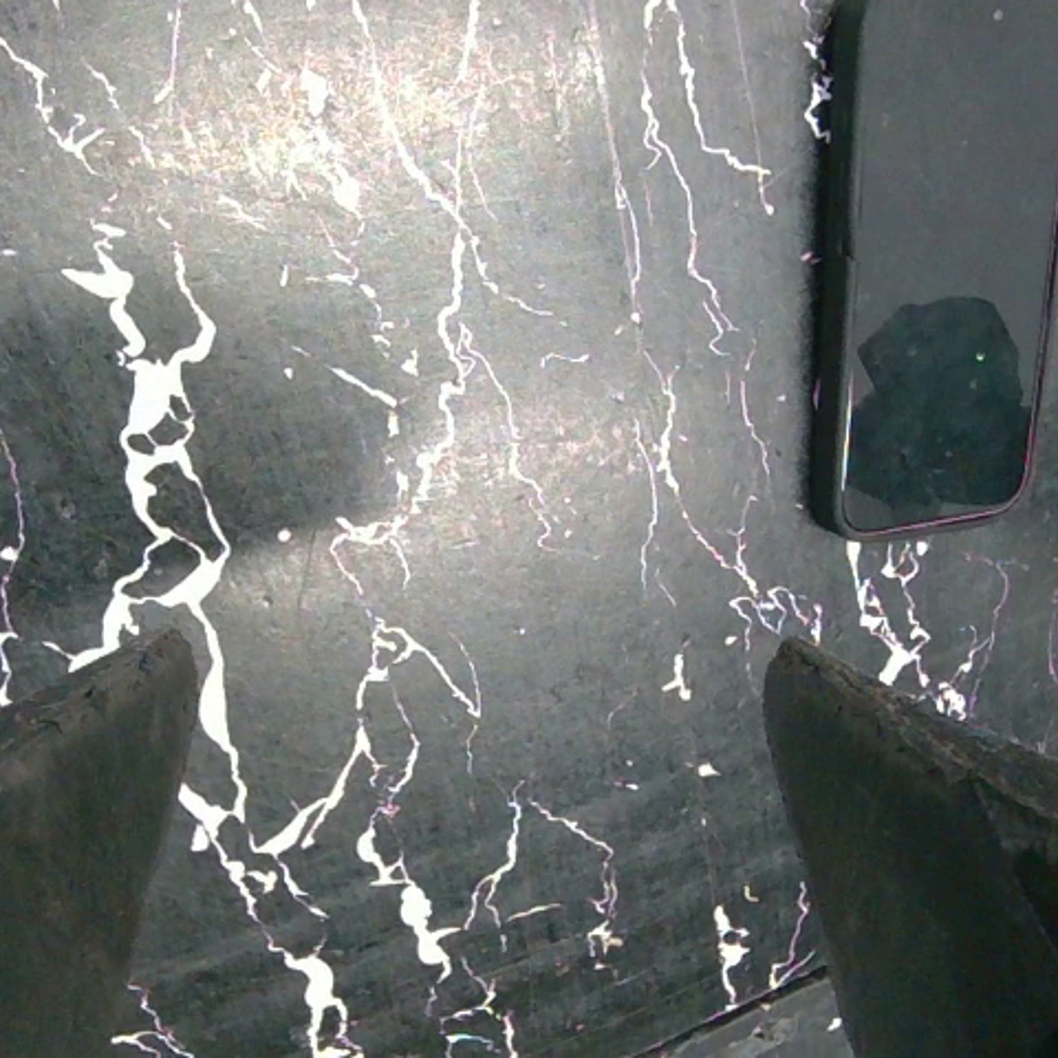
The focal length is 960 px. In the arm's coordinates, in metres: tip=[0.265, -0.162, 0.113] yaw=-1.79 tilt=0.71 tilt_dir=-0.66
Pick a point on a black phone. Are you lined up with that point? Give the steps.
Black phone: pixel (953, 67)
Where the gripper would land, going straight down: (348, 519)
Gap right in the image: about 0.159 m
Gap up in the image: about 0.113 m
Image right, in the arm's axes = (cos(yaw), sin(yaw)) = (cos(-1.79), sin(-1.79)) = (-0.217, -0.976)
Image up, in the arm's axes = (-sin(yaw), cos(yaw)) = (0.976, -0.217)
Move = gap right * image right + gap up * image up = 0.159 * (-0.217, -0.976) + 0.113 * (0.976, -0.217) = (0.076, -0.180) m
Goal = tip + move = (0.265, -0.162) + (0.076, -0.180) = (0.341, -0.342) m
Distance to move = sqrt(0.076^2 + (-0.180)^2) = 0.195 m
Lined up (within 0.02 m)? 0.195 >= 0.02, so no
